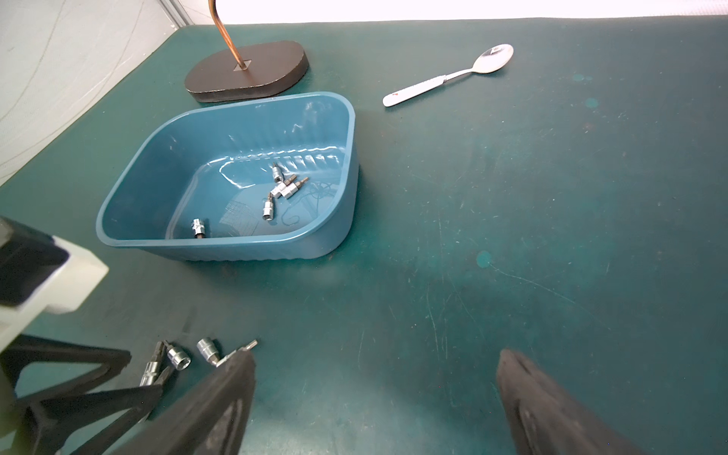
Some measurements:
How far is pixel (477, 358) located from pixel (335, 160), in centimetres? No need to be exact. roughly 24 cm
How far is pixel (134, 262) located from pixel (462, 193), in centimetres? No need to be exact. roughly 38 cm
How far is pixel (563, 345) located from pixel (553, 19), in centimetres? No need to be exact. roughly 46 cm
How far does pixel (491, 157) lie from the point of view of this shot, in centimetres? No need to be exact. roughly 29 cm
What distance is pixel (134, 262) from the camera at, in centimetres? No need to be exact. roughly 29 cm
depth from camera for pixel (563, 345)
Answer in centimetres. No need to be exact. roughly 19 cm
